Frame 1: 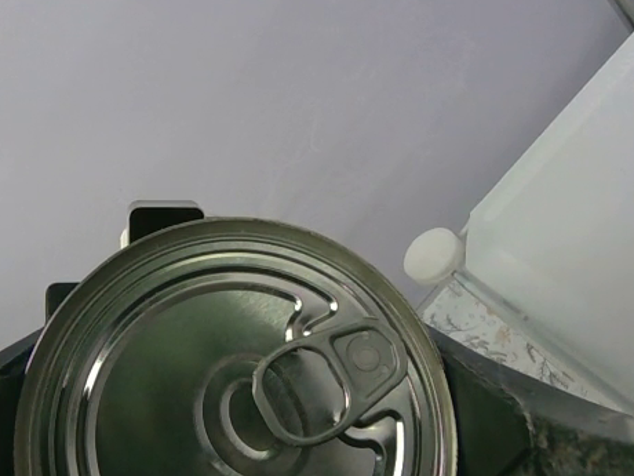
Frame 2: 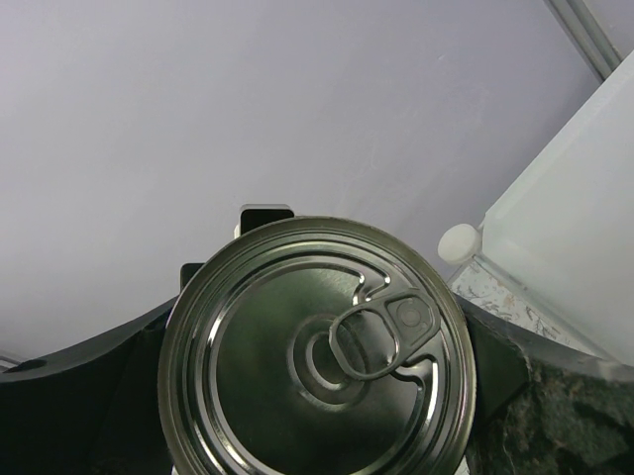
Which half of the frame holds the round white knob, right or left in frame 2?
Right.
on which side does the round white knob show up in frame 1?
Right.
